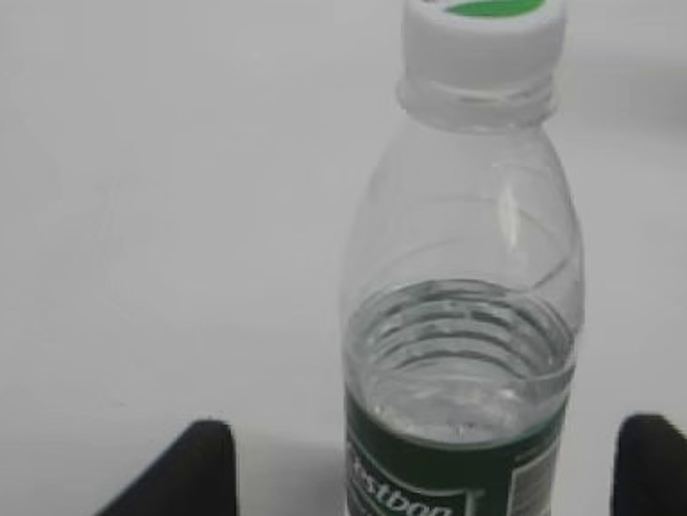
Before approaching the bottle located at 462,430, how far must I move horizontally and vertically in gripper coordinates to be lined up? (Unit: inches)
right by 0.4 in; down by 1.6 in
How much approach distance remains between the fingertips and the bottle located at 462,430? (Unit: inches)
roughly 2.8 in
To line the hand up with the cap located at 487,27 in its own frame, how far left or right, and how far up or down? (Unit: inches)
right by 0.5 in; up by 2.0 in
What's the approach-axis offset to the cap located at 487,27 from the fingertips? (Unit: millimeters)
roughly 62 mm
